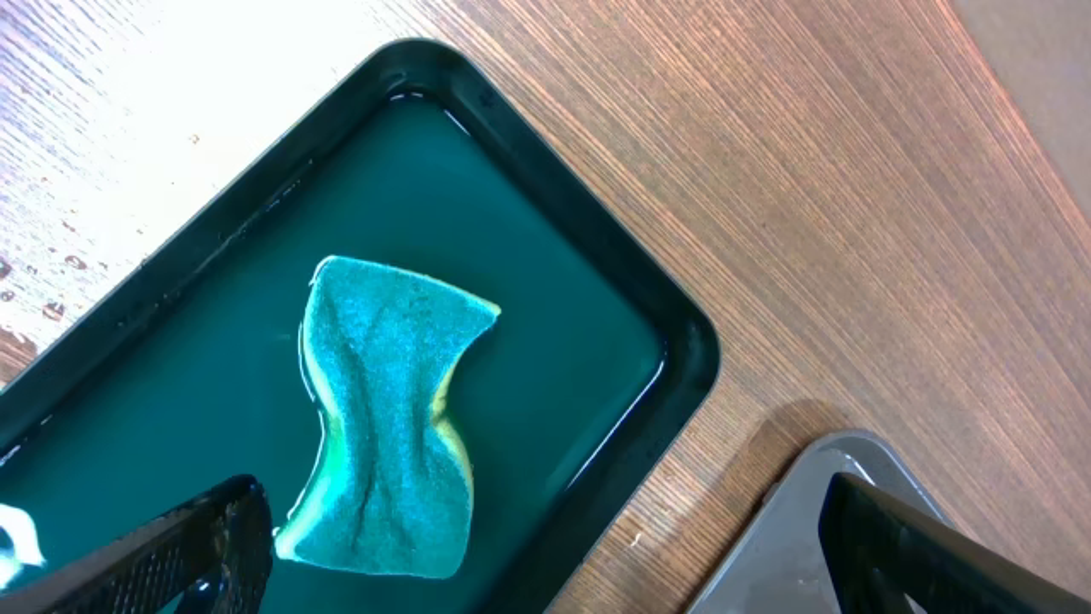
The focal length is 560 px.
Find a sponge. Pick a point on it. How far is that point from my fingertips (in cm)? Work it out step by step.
Where the fingertips would meet: pixel (541, 505), depth ~ 9.5 cm
Sponge: pixel (380, 512), depth ~ 19.9 cm
Ahead = object depth - fingertip depth = 19.9 - 9.5 = 10.4 cm
Right of the fingertips ~ -5.9 cm
Down from the fingertips ~ 3.9 cm
Distance = sqrt(ahead**2 + right**2 + down**2) = sqrt(10.4**2 + (-5.9)**2 + 3.9**2) = 12.6 cm
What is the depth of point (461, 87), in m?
0.219
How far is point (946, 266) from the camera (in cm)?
33.8
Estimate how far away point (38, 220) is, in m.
0.193
